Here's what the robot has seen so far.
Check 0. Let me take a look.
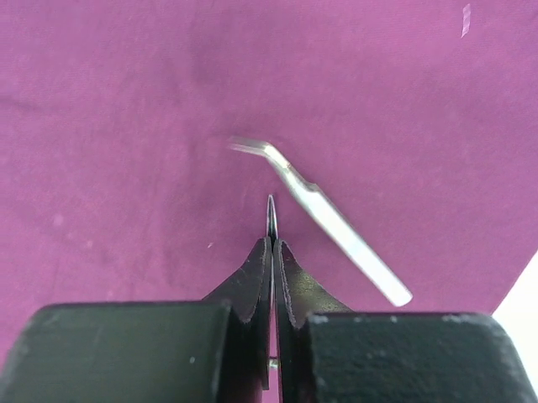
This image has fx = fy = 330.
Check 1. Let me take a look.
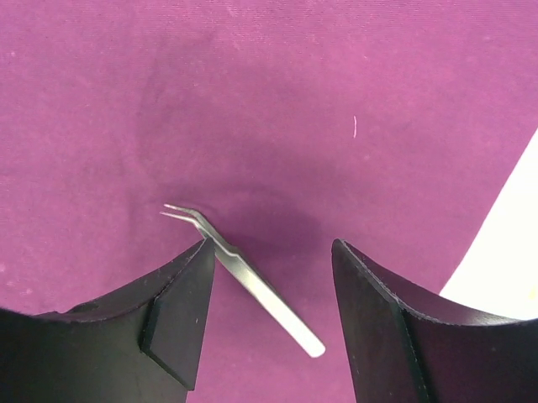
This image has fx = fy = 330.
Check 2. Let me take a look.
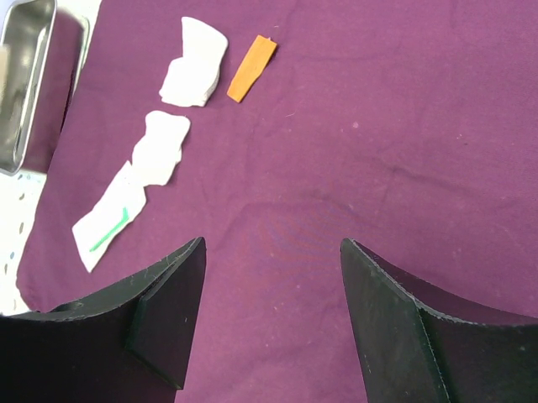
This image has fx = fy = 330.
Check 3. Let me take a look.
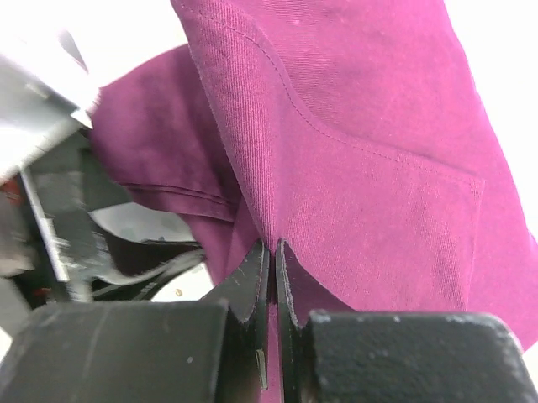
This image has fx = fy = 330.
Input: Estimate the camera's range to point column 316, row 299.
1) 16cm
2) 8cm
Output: 2
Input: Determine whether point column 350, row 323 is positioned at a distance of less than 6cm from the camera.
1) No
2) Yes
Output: 2
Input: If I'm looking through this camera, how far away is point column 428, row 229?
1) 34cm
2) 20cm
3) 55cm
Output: 2
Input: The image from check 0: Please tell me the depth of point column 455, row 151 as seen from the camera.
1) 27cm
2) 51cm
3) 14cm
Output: 3
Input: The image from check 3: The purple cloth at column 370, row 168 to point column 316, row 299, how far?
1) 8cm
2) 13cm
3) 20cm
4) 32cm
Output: 2
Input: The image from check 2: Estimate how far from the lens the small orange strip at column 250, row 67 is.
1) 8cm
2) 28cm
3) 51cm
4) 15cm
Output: 2
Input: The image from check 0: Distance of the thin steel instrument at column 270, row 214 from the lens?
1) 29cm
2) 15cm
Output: 2
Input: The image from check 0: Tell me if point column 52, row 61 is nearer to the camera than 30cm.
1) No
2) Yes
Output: 2
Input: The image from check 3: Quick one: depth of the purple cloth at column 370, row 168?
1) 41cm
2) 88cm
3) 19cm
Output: 3
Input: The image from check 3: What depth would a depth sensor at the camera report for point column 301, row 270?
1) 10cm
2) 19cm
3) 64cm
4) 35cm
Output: 1
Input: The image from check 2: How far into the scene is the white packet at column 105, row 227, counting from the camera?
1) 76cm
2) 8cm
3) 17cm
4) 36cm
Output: 4
